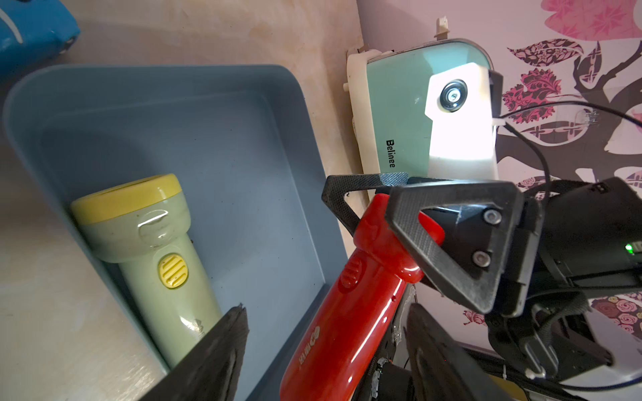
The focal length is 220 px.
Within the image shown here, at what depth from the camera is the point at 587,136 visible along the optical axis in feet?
1.382

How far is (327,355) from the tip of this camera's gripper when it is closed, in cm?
2.3

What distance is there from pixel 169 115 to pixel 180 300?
11.8 centimetres

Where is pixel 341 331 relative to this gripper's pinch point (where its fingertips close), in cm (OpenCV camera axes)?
(0.9, 1.2, 1.2)

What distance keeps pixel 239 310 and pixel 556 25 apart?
0.633 m

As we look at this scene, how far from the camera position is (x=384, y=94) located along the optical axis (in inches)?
12.86

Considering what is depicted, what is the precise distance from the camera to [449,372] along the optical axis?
0.068 metres

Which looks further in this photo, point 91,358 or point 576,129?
point 576,129

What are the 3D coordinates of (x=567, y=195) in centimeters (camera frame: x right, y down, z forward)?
(19.3, 0.2, 17.7)

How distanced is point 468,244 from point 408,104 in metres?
0.243

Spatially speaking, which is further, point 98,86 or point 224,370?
point 98,86

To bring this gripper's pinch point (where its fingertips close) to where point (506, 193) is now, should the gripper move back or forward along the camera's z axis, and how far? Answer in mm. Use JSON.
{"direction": "forward", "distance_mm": 30}

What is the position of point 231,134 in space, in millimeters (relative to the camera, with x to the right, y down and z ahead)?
(-82, -50, 202)

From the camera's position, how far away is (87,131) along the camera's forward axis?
126mm

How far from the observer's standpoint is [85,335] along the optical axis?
12.3 centimetres

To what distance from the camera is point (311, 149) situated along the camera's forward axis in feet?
0.800

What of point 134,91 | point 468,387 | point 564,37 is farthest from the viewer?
point 564,37

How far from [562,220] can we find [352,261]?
173 mm

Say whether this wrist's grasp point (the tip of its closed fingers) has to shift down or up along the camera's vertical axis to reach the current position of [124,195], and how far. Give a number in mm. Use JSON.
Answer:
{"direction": "up", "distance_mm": 49}

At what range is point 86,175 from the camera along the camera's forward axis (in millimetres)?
125

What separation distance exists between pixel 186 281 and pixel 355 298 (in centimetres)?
9.9

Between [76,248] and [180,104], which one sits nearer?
[76,248]

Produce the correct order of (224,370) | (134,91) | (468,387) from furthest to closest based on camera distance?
(134,91) > (224,370) > (468,387)

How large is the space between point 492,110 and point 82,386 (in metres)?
0.301

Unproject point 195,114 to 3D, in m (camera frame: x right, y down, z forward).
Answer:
(-0.101, -0.058, 0.177)

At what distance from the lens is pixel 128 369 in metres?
0.137

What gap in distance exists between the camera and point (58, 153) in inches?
4.62
